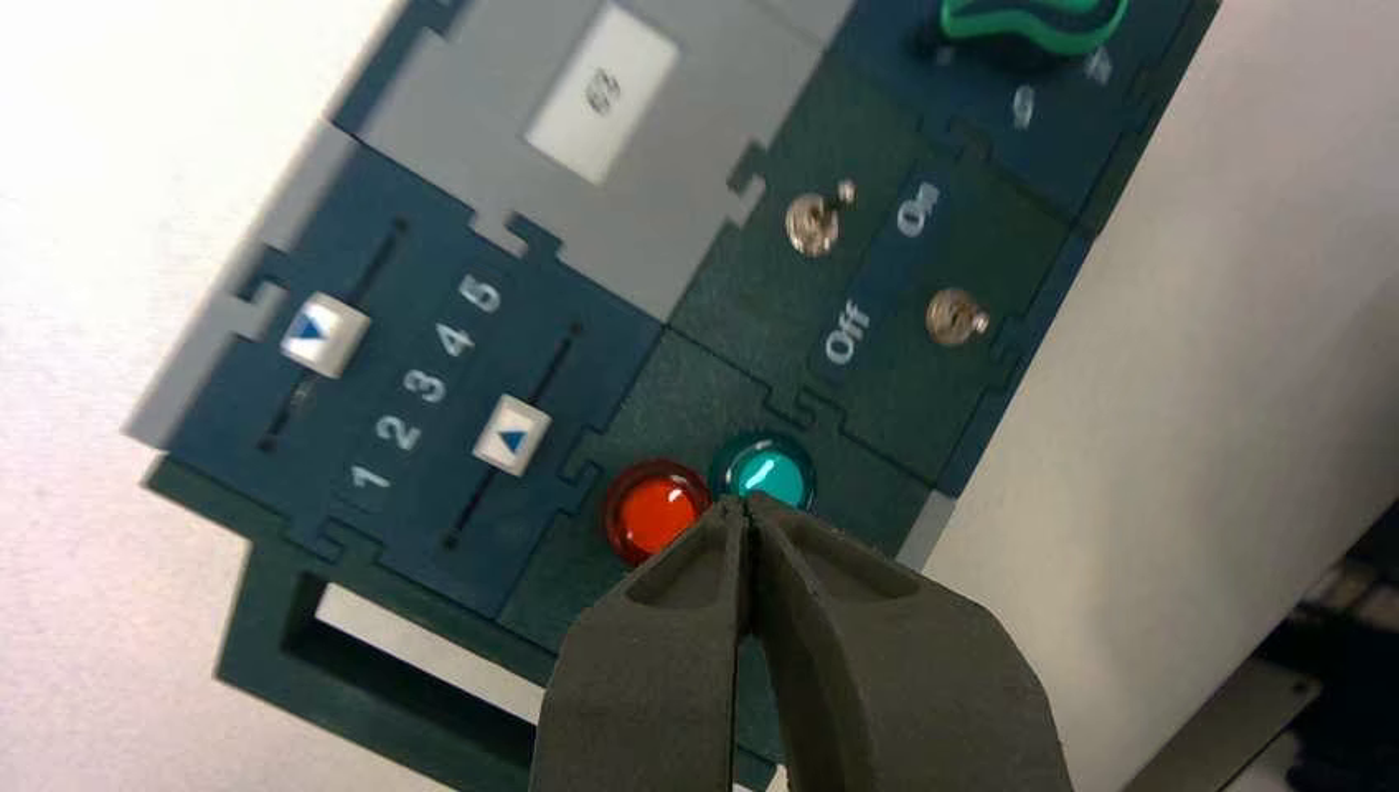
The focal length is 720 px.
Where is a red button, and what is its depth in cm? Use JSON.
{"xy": [657, 494], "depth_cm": 20.7}
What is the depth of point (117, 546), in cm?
26.0
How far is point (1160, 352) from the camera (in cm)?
34.6
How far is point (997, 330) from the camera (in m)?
0.233
